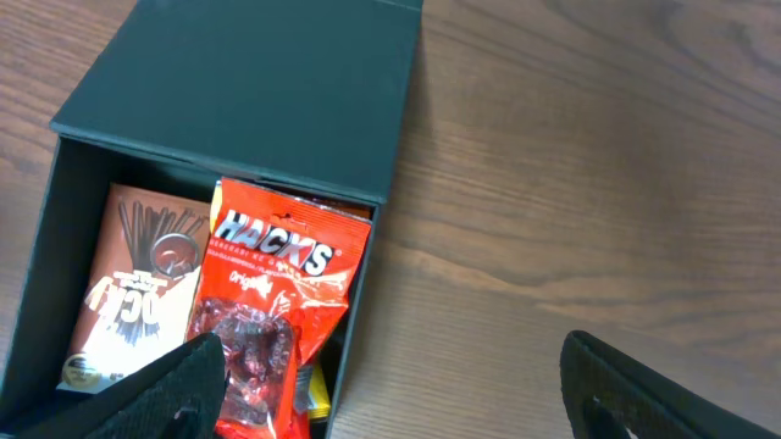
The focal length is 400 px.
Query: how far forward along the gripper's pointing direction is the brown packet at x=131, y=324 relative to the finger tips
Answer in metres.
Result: 0.147 m
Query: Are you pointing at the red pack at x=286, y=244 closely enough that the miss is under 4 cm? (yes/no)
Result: no
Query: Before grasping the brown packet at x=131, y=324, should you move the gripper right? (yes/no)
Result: no
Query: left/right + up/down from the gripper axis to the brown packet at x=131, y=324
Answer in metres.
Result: 0.181 m to the left, 0.113 m down
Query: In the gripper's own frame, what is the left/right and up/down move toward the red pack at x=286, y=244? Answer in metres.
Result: 0.064 m to the left, 0.047 m down
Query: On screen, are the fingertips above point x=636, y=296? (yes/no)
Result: no
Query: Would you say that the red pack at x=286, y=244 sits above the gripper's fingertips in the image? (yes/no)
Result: yes
